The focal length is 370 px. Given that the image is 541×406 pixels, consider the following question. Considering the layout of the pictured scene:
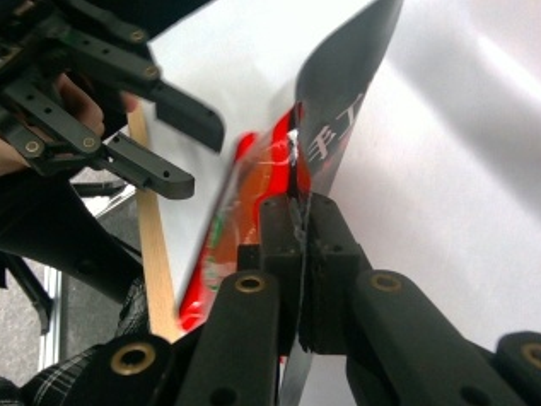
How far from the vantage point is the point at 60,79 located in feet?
0.65

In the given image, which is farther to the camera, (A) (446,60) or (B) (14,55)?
(A) (446,60)

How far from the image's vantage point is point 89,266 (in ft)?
1.32

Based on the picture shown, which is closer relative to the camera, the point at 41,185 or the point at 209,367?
the point at 209,367

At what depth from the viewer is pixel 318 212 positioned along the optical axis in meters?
0.10

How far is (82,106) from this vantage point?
0.682ft

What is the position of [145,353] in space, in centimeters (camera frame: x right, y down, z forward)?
(-1.9, 2.3, 5.6)

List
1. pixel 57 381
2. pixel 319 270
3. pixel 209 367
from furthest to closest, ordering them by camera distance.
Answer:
pixel 57 381 > pixel 319 270 > pixel 209 367

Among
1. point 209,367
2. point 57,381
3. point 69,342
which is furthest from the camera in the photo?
point 69,342

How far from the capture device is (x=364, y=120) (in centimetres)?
19.5

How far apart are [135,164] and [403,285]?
12.8 cm

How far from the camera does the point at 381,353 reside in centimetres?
5.7

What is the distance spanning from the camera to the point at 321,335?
0.08m

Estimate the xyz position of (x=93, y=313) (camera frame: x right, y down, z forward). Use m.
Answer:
(-0.574, 0.356, 1.182)

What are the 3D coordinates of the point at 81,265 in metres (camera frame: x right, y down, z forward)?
(-0.206, 0.068, 0.398)

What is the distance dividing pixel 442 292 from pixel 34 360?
4.667 ft

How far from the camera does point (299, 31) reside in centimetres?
25.1

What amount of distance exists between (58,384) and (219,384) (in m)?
0.32

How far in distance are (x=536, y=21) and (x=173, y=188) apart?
0.611 feet

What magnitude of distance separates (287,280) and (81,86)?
195mm

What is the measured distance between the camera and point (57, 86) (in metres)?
0.20

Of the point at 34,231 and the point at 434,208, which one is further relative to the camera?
the point at 34,231

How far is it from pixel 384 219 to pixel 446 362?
12.0 cm
